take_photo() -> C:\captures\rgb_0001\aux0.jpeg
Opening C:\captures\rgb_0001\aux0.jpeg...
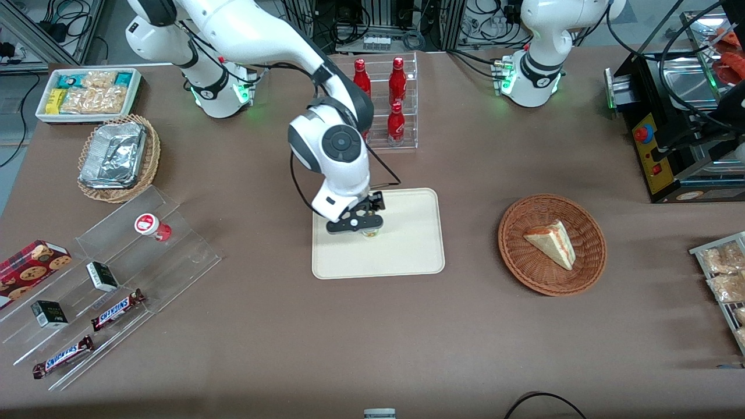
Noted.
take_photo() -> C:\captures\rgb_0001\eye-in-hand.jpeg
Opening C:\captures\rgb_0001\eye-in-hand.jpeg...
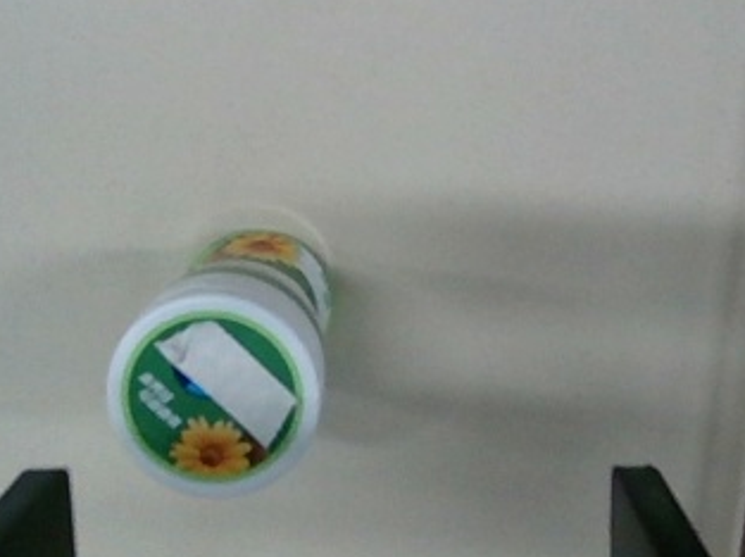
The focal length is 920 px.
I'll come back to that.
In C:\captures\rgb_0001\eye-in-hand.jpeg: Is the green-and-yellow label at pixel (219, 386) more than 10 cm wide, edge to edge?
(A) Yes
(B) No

(B) No

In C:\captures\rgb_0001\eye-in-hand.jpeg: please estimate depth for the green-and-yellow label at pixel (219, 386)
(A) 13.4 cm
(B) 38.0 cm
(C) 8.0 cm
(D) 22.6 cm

(D) 22.6 cm

